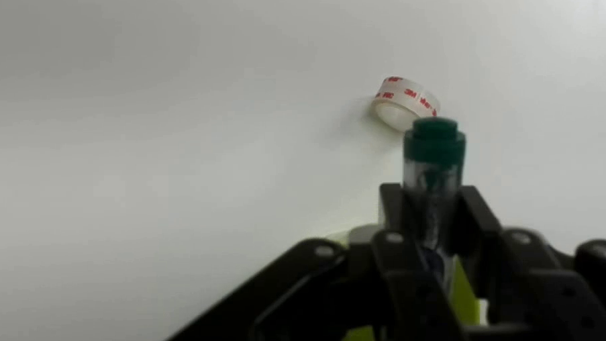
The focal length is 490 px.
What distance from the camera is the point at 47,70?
315 millimetres

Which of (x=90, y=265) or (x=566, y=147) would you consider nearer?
(x=90, y=265)

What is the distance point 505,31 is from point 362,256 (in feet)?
1.063

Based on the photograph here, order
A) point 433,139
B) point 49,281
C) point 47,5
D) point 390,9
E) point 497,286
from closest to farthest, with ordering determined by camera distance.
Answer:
point 497,286 → point 433,139 → point 49,281 → point 47,5 → point 390,9

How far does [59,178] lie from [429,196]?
24.1 cm

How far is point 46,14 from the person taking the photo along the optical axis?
0.319 m

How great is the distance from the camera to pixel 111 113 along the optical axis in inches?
12.52

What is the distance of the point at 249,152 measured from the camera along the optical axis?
33.0 centimetres

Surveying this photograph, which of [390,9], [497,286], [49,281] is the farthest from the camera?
[390,9]

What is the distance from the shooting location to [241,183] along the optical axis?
12.84 inches

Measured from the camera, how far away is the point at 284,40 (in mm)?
347

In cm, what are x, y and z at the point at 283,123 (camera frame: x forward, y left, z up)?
(33.7, 1.3, 3.2)

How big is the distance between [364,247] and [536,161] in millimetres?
288

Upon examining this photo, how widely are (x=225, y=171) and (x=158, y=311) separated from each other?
0.094m

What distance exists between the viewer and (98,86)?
319 mm

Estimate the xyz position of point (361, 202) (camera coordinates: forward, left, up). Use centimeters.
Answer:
(33.9, -4.1, -2.2)

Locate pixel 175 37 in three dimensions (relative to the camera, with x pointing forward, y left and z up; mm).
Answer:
(333, 84, 88)

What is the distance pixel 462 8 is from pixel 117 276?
1.030ft

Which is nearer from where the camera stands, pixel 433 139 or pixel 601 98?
pixel 433 139

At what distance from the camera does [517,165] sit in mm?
365

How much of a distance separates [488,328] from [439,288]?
0.039 ft

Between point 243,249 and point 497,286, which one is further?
point 243,249

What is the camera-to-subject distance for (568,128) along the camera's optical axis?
0.378 m
